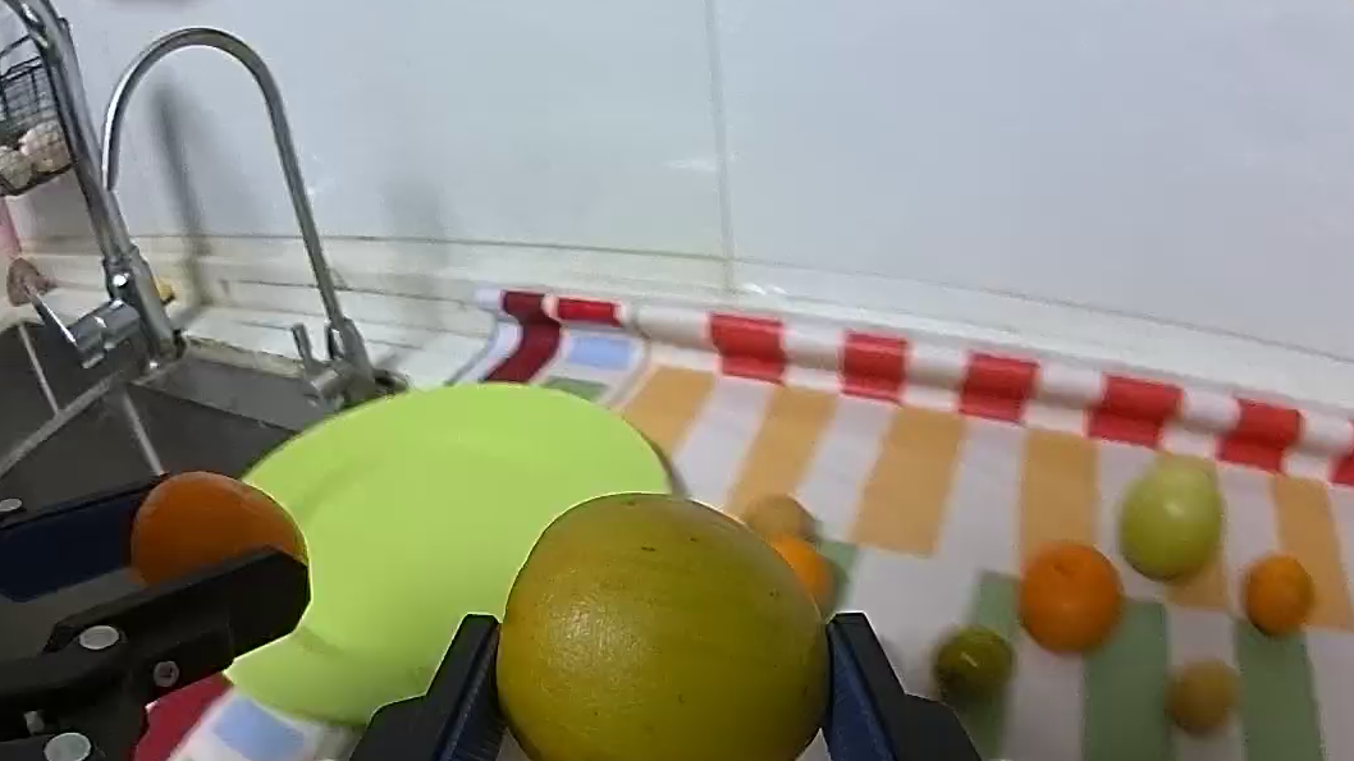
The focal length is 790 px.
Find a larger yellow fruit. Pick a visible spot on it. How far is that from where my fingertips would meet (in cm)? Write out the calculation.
Where the fingertips would meet: pixel (669, 636), depth ~ 12.9 cm
Larger yellow fruit: pixel (662, 668), depth ~ 9.2 cm
Ahead = object depth - fingertip depth = 9.2 - 12.9 = -3.7 cm
Right of the fingertips ~ -0.1 cm
Down from the fingertips ~ -0.7 cm
Straight-line distance = sqrt(ahead**2 + right**2 + down**2) = sqrt((-3.7)**2 + (-0.1)**2 + (-0.7)**2) = 3.8 cm
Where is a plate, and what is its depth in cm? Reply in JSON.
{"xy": [420, 500], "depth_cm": 36.5}
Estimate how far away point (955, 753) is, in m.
0.079
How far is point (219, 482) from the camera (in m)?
0.149
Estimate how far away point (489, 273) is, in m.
0.493
